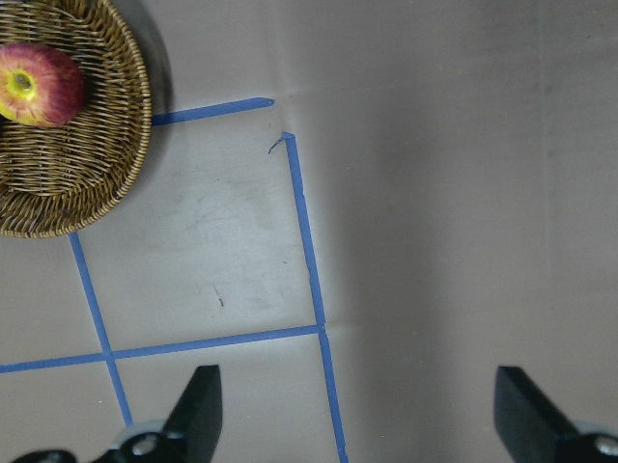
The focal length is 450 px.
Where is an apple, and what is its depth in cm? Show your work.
Position in the image: (42, 81)
Endpoints: (42, 44), (42, 126)
Apparent span = 126 - 44 = 82 px
Actual span ≈ 6.5 cm
Depth = focal length · actual span / apparent span = 450 · 6.5 / 82 = 35.7 cm
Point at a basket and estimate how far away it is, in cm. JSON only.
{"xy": [65, 174], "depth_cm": 43.9}
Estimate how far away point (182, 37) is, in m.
0.411
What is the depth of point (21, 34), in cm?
41.2
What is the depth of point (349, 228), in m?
0.455
